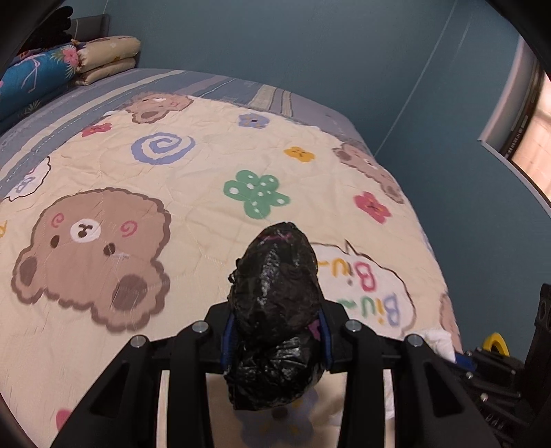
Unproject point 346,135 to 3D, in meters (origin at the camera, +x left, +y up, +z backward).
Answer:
(-0.308, 0.428, -0.814)

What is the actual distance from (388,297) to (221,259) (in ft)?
0.723

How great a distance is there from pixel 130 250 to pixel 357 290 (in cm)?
26.9

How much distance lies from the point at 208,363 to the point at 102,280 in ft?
0.579

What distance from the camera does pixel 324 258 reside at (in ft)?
0.854

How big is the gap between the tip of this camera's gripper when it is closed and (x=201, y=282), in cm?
9.8

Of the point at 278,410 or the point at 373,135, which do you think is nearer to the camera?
the point at 278,410

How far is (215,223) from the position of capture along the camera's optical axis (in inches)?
9.68

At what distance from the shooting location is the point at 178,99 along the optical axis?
44.1 centimetres

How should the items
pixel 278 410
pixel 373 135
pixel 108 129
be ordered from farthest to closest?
pixel 373 135 > pixel 108 129 > pixel 278 410

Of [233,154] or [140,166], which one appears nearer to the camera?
[140,166]

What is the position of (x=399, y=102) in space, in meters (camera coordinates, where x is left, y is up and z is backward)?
(-0.895, 0.951, -1.109)

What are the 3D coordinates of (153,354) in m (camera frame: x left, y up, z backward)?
(0.047, -0.047, -0.062)

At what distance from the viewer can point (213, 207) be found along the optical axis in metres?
0.259

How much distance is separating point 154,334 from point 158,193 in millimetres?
179

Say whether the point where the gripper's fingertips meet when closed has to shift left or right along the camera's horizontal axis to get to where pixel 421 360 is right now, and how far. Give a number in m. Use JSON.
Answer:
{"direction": "right", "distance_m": 0.052}

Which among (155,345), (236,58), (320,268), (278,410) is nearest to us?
(155,345)

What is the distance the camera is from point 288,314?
0.072 metres

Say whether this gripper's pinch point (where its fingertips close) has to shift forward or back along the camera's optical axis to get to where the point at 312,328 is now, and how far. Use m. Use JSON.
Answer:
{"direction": "back", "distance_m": 0.053}

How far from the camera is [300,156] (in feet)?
1.309

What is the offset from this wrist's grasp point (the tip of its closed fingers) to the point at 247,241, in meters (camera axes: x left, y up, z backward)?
(0.032, 0.026, -0.114)

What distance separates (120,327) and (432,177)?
121.4 cm

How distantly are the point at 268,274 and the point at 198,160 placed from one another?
295 millimetres

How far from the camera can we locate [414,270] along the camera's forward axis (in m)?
0.296

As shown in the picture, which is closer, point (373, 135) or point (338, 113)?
point (338, 113)

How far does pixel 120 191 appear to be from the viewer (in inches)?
8.95

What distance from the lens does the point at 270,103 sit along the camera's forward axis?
0.828 meters
